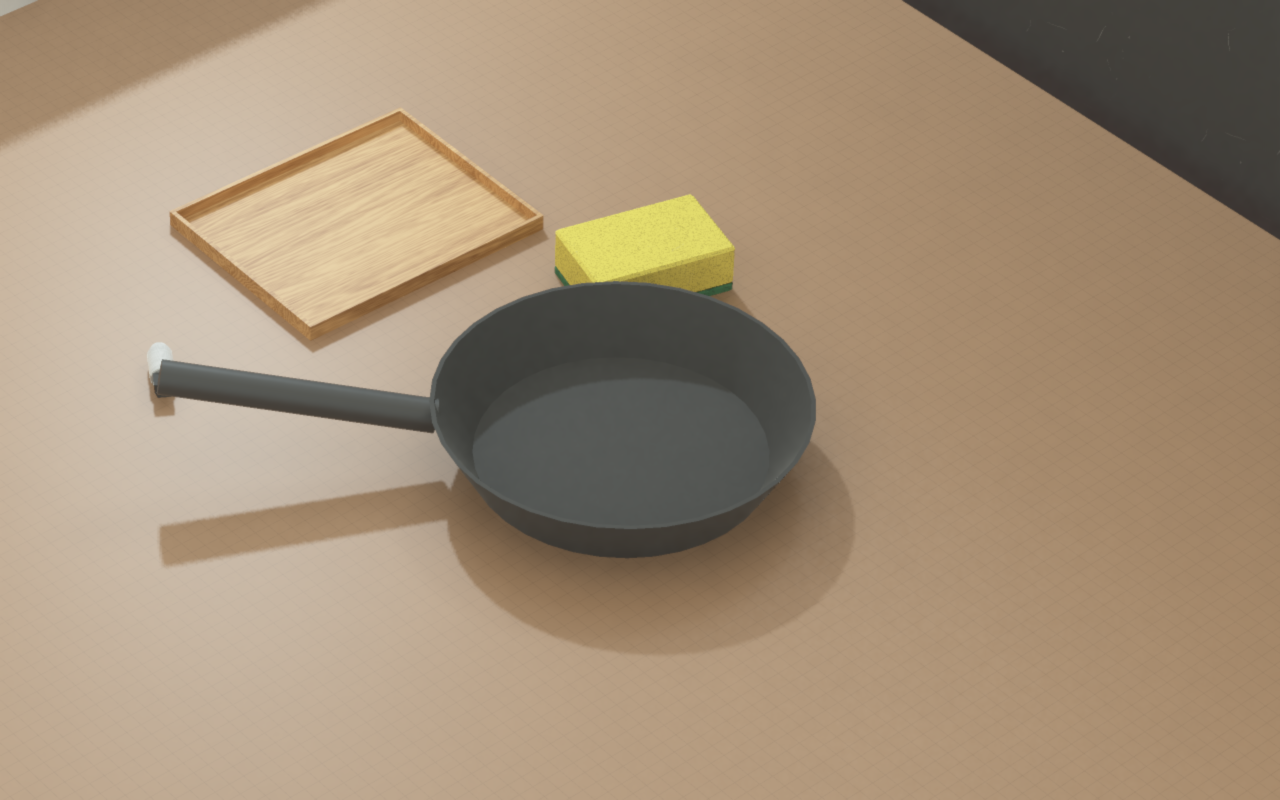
[request] Say the depth of the tray @ 355,222. Answer in feet. Number only.
[reply] 9.1
[request] Depth to the sponge @ 649,249, please. Answer in feet. Number only.
[reply] 8.9
[request] Tell me the distance from the viewpoint to the pan @ 587,413. Answer in feet. Number only.
[reply] 8.6
[request] camera-to-point 1115,128 minus camera-to-point 704,535 (feet)? Number only.
[reply] 1.3
